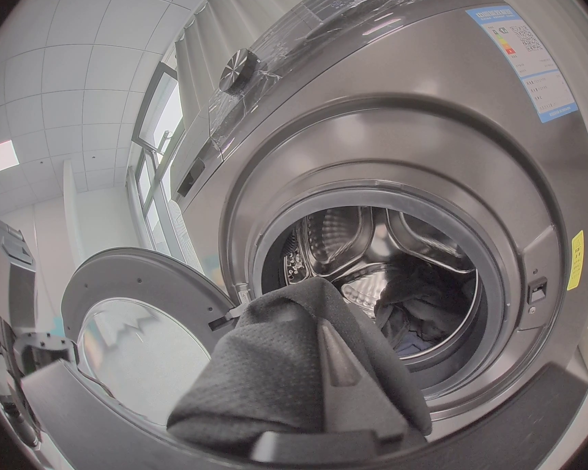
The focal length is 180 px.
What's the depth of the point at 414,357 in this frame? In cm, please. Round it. 22 cm
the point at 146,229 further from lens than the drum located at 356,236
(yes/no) Yes
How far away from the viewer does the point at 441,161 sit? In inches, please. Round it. 4 in
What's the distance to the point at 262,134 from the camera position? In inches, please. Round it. 7 in
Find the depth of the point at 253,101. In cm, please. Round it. 16 cm
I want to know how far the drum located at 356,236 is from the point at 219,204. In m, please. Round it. 0.34 m
